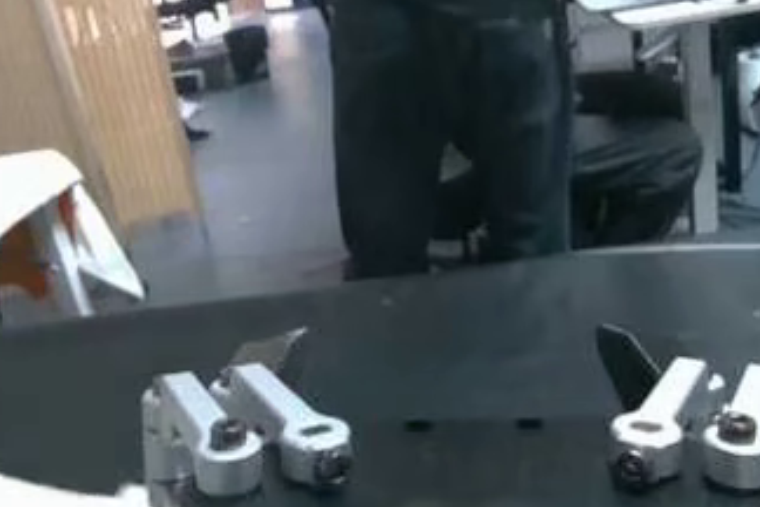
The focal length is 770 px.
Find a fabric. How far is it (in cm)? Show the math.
Position in the image: (444, 78)
Endpoints: (336, 134), (566, 134)
Size in the image = 566 - 336 = 230 px
Actual size ≈ 35.7 cm
Depth = focal length · actual size / size in the image = 770 · 35.7 / 230 = 119.5 cm
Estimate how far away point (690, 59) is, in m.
1.554
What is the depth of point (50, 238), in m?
1.313
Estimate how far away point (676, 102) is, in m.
1.680
